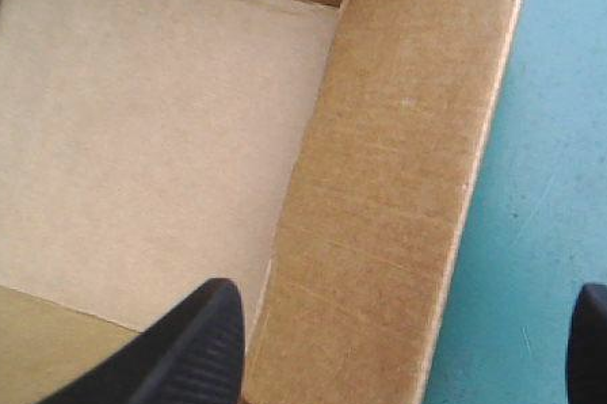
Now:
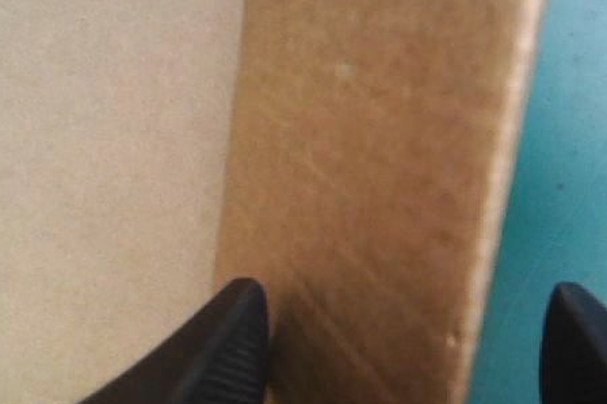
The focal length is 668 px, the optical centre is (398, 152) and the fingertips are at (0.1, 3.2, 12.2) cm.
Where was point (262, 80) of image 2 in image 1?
[339, 115]
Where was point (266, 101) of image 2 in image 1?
[342, 124]
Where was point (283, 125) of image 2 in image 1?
[358, 133]
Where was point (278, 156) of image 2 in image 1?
[353, 148]
